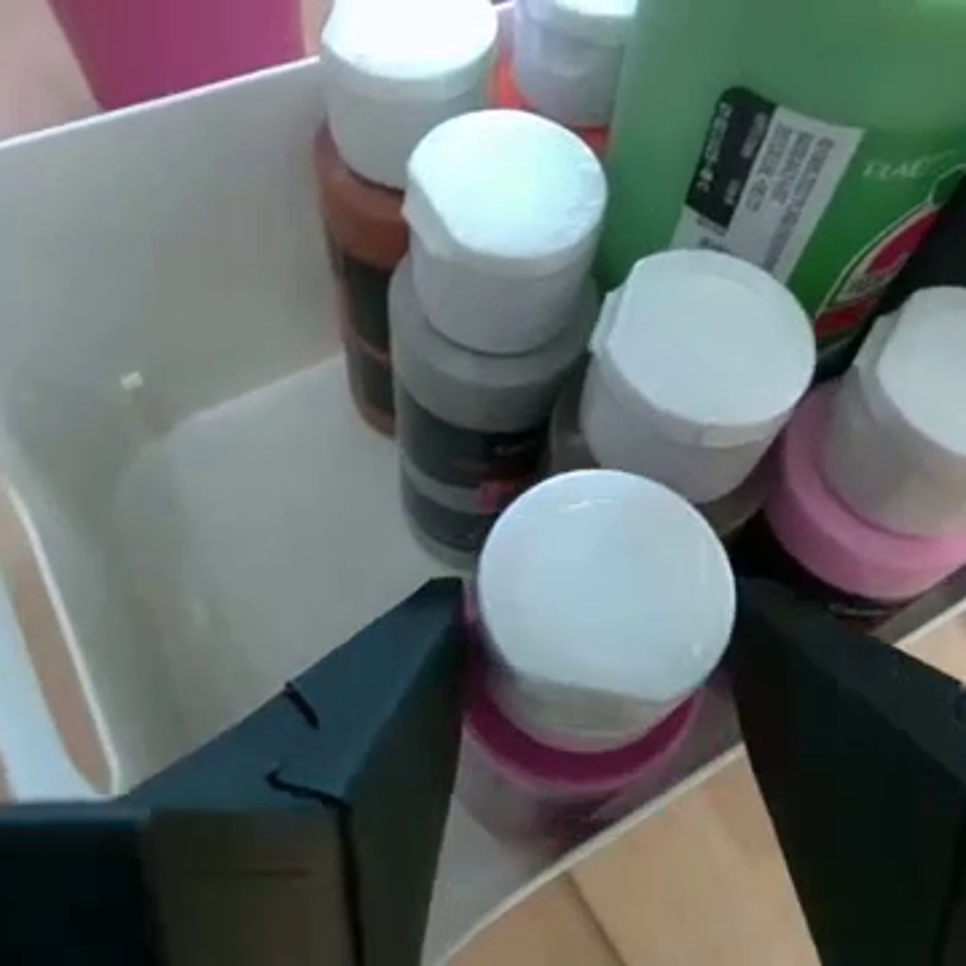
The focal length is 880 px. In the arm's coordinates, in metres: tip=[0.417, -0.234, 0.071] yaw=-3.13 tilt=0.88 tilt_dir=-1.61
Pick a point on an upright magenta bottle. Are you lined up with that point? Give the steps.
Upright magenta bottle: pixel (597, 605)
Spot straight below the gripper: (616, 624)
Error right in the image: about -0.005 m
Error up in the image: about -0.005 m (as if seen from straight overhead; perspective puts the point's pixel above the landing spot)
Image right, in the arm's axes = (cos(yaw), sin(yaw)) = (cos(-3.13), sin(-3.13)) = (-1.000, -0.012)
Image up, in the arm's axes = (-sin(yaw), cos(yaw)) = (0.012, -1.000)
Move = error right * image right + error up * image up = -0.005 * (-1.000, -0.012) + (-0.005) * (0.012, -1.000) = (0.005, 0.005) m
New position = tip + move = (0.417, -0.234) + (0.005, 0.005) = (0.422, -0.229) m
Length of the move = sqrt(0.005^2 + 0.005^2) = 0.007 m
Lined up (within 0.02 m)? 0.007 < 0.02, so yes
